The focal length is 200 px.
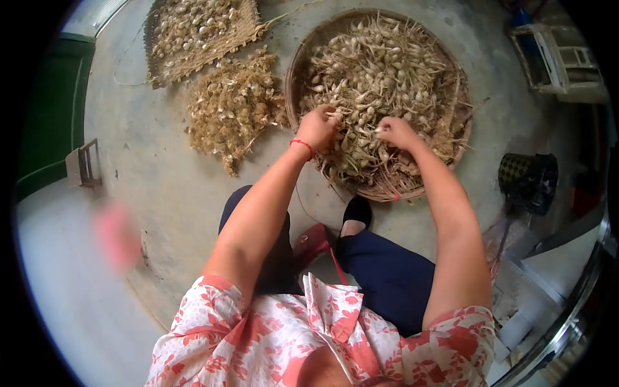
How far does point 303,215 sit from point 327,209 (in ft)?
0.245

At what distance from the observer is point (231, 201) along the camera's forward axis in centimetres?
36.9

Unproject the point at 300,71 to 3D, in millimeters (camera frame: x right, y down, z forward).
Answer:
(-56, -343, 490)

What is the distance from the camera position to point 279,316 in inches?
8.49

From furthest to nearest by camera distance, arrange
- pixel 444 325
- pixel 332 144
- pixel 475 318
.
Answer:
pixel 332 144 → pixel 444 325 → pixel 475 318

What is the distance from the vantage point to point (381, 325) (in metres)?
0.208

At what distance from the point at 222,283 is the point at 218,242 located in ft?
0.252

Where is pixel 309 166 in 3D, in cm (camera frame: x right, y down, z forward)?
(-3.0, -7.3, 58.2)

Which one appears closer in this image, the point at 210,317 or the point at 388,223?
the point at 210,317

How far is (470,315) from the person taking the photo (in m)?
0.137

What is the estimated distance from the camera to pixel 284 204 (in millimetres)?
328

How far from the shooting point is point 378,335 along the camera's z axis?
18.9cm

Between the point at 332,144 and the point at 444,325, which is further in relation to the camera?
the point at 332,144

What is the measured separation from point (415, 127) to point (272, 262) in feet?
1.793

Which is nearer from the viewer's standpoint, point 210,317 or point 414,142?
point 210,317

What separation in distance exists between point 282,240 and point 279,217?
140mm

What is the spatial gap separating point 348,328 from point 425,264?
162 millimetres

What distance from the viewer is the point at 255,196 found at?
0.976 feet

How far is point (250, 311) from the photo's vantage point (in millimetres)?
216

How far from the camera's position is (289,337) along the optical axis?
176 mm

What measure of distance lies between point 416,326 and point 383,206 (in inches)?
18.00

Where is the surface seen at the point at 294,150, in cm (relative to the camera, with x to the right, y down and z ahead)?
(-4.4, -7.0, 33.4)

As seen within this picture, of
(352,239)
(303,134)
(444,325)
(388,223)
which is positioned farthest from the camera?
(388,223)
